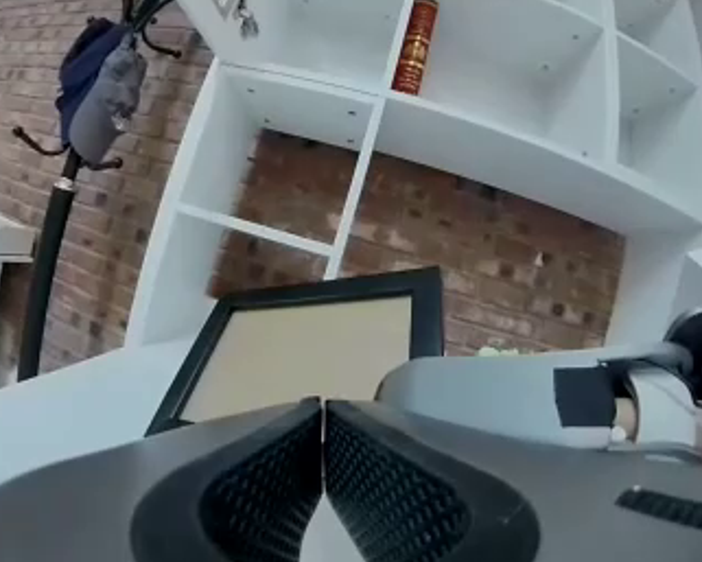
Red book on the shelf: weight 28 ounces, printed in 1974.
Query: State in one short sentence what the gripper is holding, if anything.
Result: The gripper's fingers are closed together and don't appear to be holding anything.
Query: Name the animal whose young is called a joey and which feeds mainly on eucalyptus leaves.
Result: The koala
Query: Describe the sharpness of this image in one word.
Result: Soft
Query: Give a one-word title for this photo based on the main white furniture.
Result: Shelves
Query: Give me the range from the camera to the spot at pixel (296, 514). Answer in a sentence.
Result: The range from the camera to the spot at pixel (296, 514) is 9.7 cm.
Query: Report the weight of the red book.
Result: 28 ounces
Query: Identify the one closer to the camera: the spot at pixel (123, 259) or the coat stand at (49, 252). Answer in a sentence.
Result: In the depth comparison of the spot at pixel (123, 259) and the coat stand at (49, 252), the closer one is the coat stand at (49, 252).
